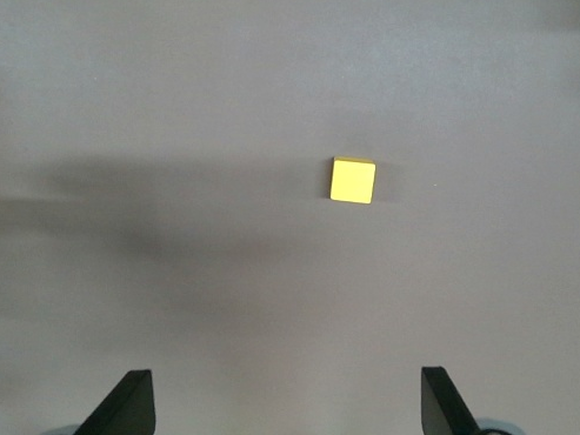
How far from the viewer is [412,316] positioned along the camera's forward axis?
630mm

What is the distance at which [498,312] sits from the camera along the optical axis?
61.8cm

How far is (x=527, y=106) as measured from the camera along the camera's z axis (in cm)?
55.0

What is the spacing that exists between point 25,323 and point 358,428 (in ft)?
1.686

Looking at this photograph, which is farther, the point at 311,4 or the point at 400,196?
the point at 400,196

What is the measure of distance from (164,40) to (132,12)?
0.165 feet

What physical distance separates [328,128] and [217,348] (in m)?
0.352

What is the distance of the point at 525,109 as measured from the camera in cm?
55.1

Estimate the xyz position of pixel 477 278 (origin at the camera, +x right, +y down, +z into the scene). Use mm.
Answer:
(256, 83, 609)

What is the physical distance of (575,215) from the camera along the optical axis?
0.576m

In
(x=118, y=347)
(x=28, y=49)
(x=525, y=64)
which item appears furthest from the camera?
(x=118, y=347)

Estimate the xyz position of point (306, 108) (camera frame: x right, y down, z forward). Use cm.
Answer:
(2.1, -13.8, 57.6)

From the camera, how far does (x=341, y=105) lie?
22.48 inches

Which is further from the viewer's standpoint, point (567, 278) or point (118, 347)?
point (118, 347)

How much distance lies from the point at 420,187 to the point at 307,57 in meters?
0.220

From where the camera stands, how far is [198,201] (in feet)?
2.027

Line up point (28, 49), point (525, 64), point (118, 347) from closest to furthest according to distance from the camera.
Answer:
point (525, 64) < point (28, 49) < point (118, 347)

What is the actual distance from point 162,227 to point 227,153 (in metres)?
0.137

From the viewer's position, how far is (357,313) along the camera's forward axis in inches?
25.04

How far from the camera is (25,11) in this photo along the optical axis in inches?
22.76

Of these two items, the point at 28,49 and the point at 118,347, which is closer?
the point at 28,49

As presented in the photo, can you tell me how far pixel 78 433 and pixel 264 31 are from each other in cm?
52.4

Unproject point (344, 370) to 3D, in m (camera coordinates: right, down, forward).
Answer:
(0.079, 0.223, 0.659)
